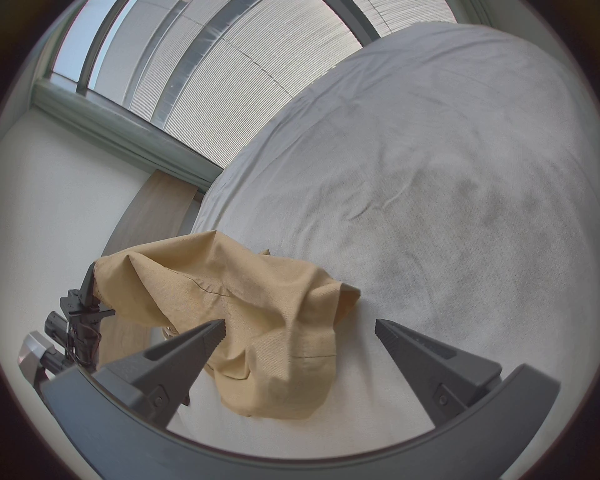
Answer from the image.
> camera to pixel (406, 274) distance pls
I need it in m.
Roughly 0.119 m from the viewpoint.
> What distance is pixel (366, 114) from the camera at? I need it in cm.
It's 23.2 cm away.
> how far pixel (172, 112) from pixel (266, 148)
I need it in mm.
It comes to 993 mm.
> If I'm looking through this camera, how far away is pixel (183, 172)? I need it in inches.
Looks like 40.4 in.
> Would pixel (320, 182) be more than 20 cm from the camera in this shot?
yes
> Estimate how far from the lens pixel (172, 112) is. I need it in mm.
It's roughly 766 mm from the lens.
